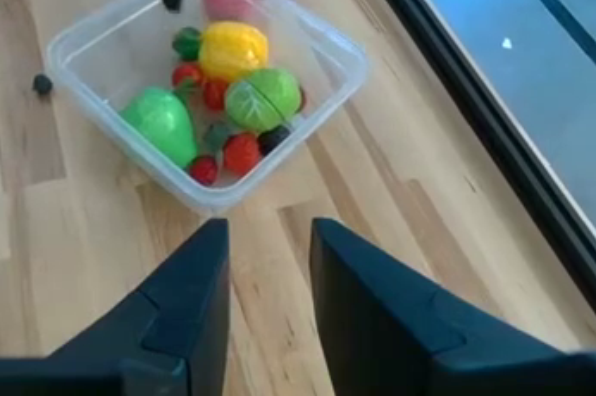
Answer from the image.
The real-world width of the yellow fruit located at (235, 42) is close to 0.052 m.
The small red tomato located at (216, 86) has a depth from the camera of 0.420 m.
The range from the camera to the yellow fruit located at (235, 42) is 0.417 m.
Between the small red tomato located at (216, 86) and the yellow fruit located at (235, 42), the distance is 0.036 m.
